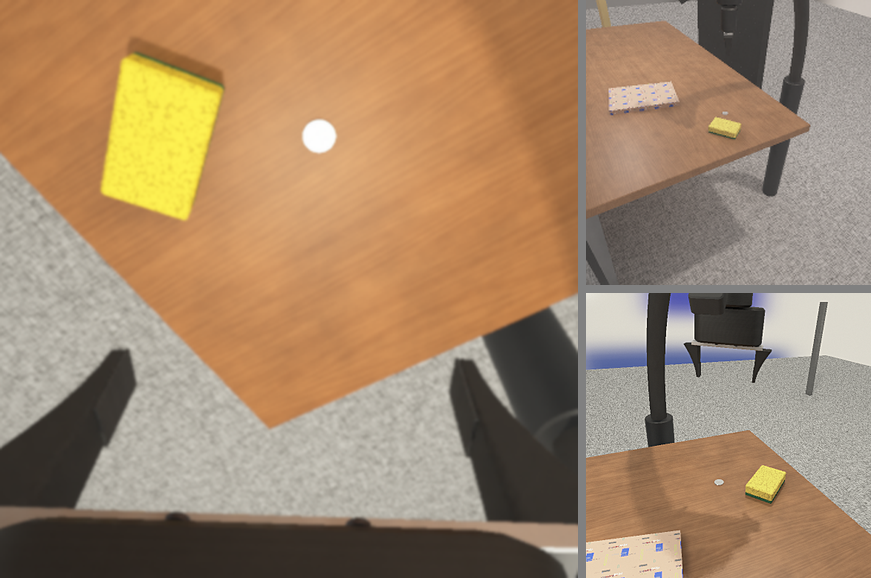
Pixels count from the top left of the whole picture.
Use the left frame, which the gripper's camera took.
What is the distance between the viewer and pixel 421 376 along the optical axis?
1.389 m

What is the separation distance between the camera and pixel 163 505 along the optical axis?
173.4cm

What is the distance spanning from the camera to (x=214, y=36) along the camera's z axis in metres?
0.325

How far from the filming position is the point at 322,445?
1.553m

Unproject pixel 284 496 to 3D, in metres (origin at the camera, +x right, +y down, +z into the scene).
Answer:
(-0.010, 0.668, 1.694)

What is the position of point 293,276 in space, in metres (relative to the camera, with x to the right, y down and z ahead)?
(0.004, -0.009, 0.419)

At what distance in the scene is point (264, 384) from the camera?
19.08 inches

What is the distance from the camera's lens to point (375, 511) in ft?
5.657

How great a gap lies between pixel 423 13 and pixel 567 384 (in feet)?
1.198

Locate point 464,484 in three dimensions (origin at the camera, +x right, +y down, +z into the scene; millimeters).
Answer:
(557, 617, 1633)

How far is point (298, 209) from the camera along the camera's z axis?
1.268 ft

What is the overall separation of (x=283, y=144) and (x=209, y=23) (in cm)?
8.5

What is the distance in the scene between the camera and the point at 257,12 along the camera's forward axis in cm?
31.7

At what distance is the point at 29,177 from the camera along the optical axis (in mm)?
382

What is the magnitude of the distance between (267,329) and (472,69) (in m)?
0.251
